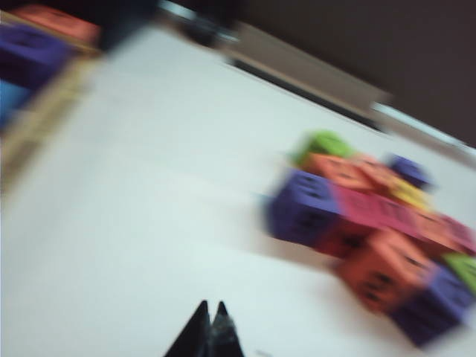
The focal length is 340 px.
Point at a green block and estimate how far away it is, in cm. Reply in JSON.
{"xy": [462, 264], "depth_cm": 34.4}
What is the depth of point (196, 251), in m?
0.268
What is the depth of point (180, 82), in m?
0.472
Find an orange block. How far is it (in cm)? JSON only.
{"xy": [389, 271], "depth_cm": 28.9}
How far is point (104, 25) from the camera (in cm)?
38.4
